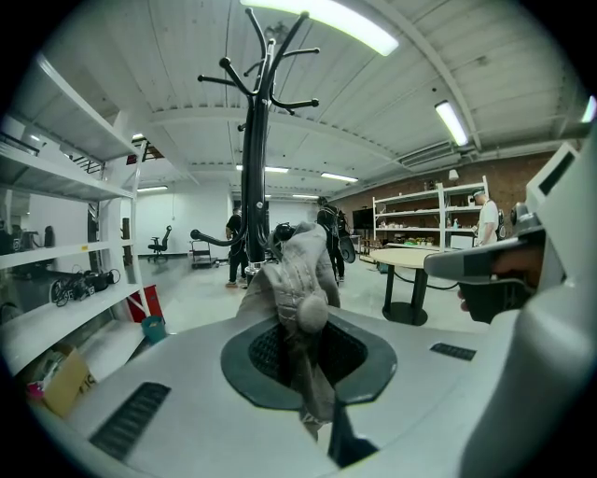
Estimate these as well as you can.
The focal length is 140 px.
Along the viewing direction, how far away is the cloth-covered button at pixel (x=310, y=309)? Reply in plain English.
About 8 centimetres.
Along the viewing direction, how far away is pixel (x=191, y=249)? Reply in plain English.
About 352 centimetres.
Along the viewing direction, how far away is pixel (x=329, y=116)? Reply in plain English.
About 185 centimetres.
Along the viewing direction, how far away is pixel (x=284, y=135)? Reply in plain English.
About 235 centimetres.
